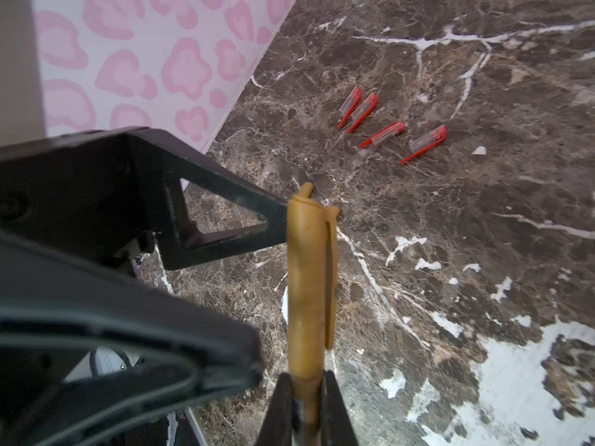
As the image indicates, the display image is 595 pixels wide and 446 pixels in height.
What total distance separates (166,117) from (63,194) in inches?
17.32

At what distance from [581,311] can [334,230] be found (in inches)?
8.46

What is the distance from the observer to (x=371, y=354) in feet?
0.766

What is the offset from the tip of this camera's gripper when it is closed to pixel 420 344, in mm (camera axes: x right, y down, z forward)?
(107, 49, 121)

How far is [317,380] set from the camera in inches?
3.33

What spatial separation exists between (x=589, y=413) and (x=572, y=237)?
0.111 metres

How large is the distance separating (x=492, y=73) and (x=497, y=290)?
0.195 meters

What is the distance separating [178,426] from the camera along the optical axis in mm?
318

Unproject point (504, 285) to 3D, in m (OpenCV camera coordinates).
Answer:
(0.167, 0.047, 0.196)

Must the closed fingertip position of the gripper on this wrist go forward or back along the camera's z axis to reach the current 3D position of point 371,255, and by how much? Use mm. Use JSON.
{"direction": "forward", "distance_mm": 162}

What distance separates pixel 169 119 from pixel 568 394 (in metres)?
0.588

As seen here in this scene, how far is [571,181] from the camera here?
19.0cm

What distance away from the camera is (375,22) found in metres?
0.327

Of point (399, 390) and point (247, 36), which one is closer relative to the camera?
point (399, 390)

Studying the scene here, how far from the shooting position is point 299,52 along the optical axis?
1.273ft

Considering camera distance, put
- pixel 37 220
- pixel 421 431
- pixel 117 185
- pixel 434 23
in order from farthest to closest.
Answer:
pixel 434 23
pixel 421 431
pixel 117 185
pixel 37 220

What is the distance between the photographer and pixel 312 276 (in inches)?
3.14

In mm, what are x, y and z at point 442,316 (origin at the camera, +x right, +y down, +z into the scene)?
(125, 76, 212)

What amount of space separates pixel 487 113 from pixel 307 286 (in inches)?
10.31

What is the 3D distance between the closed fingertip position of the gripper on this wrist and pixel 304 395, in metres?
0.010

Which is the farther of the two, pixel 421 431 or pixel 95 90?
pixel 95 90

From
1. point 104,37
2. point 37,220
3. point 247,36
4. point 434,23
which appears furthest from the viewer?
point 247,36

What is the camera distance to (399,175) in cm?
26.2

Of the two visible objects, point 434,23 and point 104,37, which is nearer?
point 434,23

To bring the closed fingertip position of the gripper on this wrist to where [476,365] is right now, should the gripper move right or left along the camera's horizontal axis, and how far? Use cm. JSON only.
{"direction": "right", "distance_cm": 14.0}

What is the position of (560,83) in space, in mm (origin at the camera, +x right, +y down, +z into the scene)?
(227, -113, 209)

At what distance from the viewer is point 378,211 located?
26.3 cm
